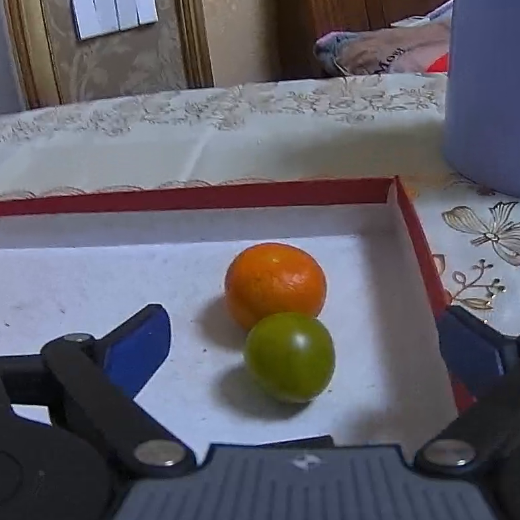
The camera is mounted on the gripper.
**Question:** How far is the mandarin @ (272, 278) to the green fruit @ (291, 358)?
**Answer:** Around 0.041 meters.

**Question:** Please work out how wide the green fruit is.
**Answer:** I'd say 0.033 meters.

